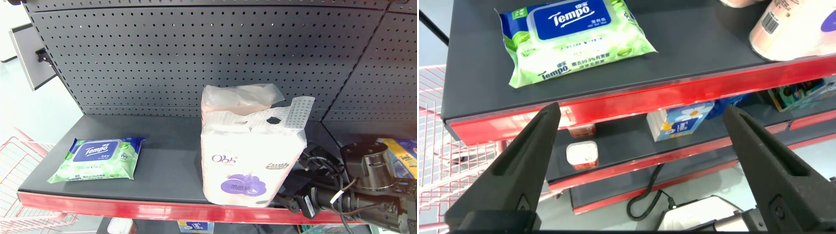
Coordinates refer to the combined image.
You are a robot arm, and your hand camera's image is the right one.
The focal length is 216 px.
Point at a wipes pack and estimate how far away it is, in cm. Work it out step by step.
Pixel: (575, 39)
Endpoints: (507, 51), (634, 18)
Span in the image = √((634 - 507)² + (51 - 18)²) = 131 px
Actual span ≈ 17.9 cm
Distance = focal length × actual span / span in the image = 216 × 17.9 / 131 = 29.5 cm
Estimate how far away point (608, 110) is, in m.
0.309
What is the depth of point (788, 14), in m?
0.288
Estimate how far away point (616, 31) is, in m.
0.283
